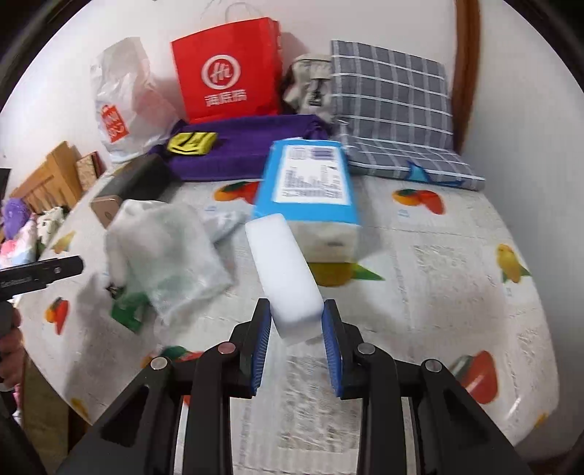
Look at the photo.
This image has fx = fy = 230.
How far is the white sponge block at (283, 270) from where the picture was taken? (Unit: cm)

Estimated at 12.5 centimetres.

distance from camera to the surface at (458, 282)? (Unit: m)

Somewhere near 0.191 metres.

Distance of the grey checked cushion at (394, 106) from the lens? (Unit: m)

The grey checked cushion at (394, 106) sits about 0.345 metres away.

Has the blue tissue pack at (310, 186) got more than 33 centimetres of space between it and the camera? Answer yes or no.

No

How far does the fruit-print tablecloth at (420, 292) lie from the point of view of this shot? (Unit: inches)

Depth: 7.4 inches.

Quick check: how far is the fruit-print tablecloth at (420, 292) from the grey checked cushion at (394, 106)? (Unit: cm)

About 36.2 centimetres, straight-line.

